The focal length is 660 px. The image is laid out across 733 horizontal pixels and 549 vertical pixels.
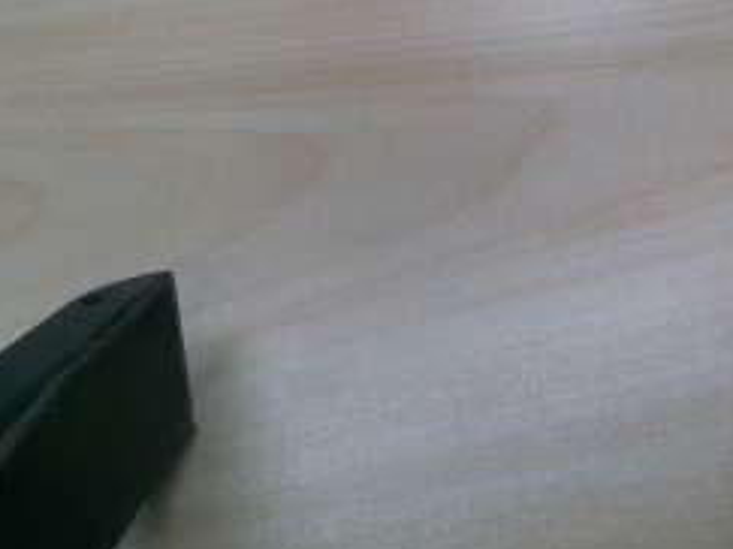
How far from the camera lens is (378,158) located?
117 millimetres

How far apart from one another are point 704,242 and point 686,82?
0.04 meters

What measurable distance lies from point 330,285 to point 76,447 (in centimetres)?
4.8

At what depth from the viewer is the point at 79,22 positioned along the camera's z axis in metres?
0.14

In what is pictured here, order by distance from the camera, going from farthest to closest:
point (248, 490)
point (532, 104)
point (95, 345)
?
point (532, 104)
point (248, 490)
point (95, 345)

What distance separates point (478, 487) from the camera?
0.09 metres

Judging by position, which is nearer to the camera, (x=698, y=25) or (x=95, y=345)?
(x=95, y=345)

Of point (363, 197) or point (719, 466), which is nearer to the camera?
point (719, 466)

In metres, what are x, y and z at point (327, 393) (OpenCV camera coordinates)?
(-0.006, 0.018, 0.100)

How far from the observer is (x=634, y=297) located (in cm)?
10.1

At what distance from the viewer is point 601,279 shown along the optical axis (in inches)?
4.05

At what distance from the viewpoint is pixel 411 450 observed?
3.73 inches

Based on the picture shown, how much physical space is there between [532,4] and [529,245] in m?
0.06

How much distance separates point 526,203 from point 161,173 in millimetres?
64

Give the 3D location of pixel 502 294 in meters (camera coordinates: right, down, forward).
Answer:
(0.022, 0.003, 0.103)

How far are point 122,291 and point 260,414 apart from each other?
0.098 ft

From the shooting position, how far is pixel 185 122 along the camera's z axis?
0.406 ft

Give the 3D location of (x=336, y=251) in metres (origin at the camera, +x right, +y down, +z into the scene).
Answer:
(-0.005, -0.004, 0.109)

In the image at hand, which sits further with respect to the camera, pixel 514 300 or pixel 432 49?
pixel 432 49

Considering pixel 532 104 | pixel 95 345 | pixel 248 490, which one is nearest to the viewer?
pixel 95 345

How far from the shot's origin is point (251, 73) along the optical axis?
5.01 inches

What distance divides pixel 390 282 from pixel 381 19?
58 millimetres

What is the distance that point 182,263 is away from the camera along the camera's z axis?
0.364ft
